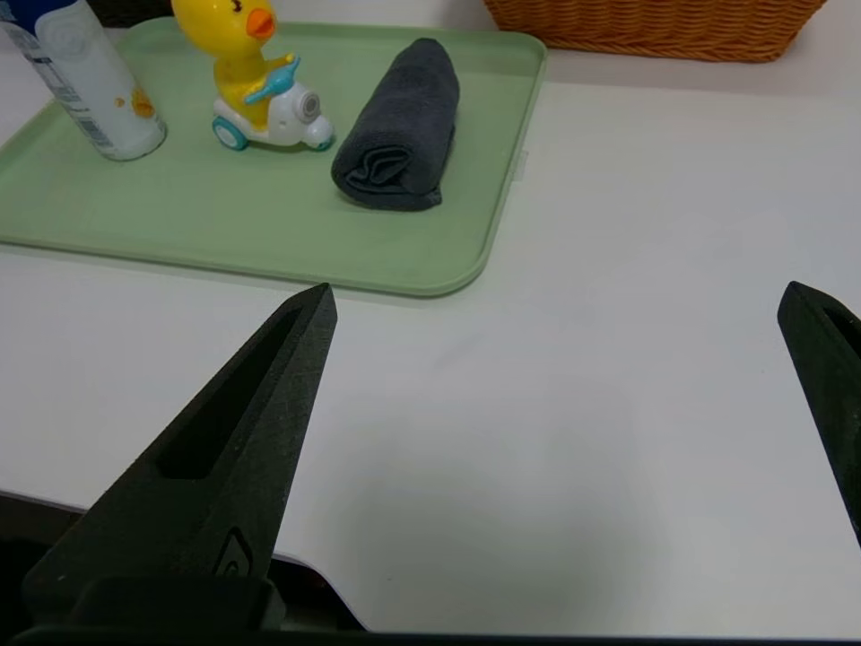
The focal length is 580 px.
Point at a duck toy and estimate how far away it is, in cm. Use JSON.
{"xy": [267, 109], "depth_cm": 38.4}
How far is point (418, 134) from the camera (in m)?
0.34
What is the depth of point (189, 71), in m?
0.48
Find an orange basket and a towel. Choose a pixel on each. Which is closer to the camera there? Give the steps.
Orange basket: at (709, 30), depth ≈ 42.1 cm
Towel: at (390, 160), depth ≈ 34.6 cm
Comparison: 34.6 < 42.1
Closer: towel
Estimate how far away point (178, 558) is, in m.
0.06
